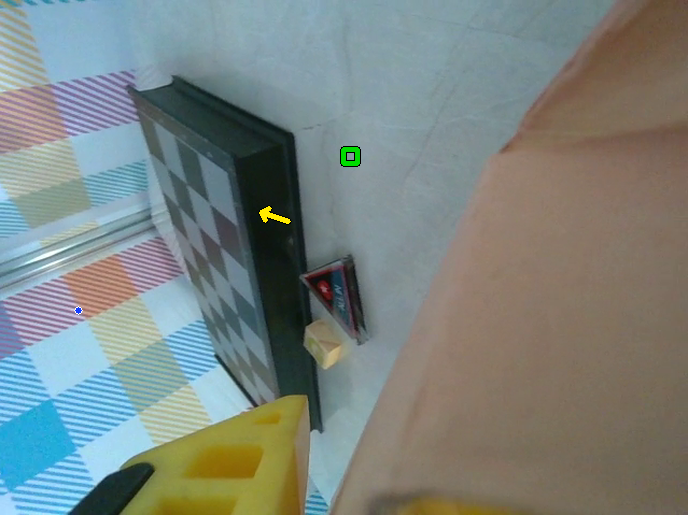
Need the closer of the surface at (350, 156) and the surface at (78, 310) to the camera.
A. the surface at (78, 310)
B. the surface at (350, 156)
B

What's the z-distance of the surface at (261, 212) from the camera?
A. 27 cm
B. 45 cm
A

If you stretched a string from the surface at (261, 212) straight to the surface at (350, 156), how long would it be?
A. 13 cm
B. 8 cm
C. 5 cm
B

